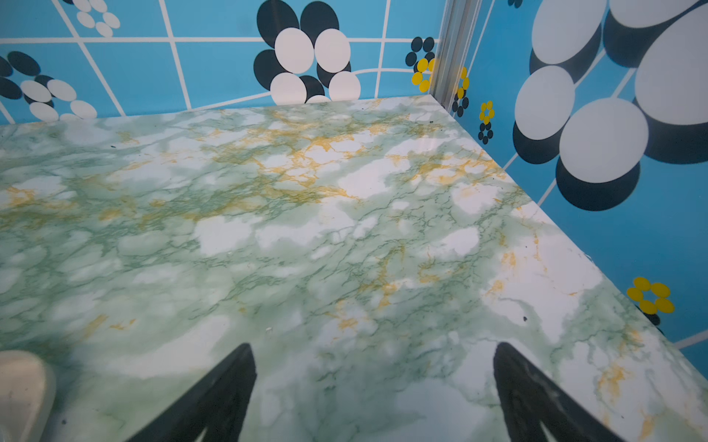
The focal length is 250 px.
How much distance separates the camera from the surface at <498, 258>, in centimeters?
Roughly 21.6 cm.
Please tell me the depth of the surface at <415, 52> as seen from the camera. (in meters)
Roughly 0.420 m.
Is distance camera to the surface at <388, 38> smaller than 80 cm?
Yes.
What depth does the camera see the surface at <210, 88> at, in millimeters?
Roughly 368 mm.
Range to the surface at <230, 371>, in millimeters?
Roughly 77 mm.
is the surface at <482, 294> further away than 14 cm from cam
Yes.
